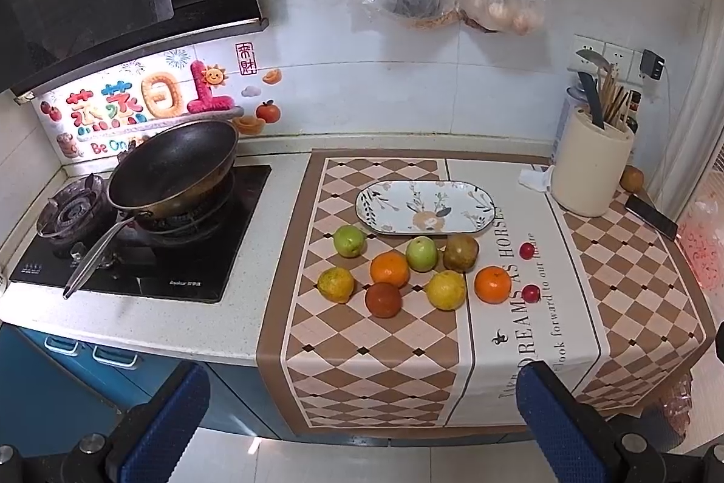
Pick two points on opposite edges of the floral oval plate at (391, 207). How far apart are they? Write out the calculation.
Real span: about 28.2 cm
Edges: (355, 207), (494, 207)
Span in the image = 494 - 355 = 139 px
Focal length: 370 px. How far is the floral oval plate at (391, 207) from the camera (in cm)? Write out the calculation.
Depth = focal length * real span / span in the image = 370 * 28.2 / 139 = 75.1 cm
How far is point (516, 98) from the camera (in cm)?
78.2
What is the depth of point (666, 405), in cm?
87.1
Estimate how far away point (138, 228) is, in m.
0.74
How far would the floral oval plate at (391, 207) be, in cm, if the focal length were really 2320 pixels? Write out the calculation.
Depth = focal length * real span / span in the image = 2320 * 28.2 / 139 = 470.7 cm
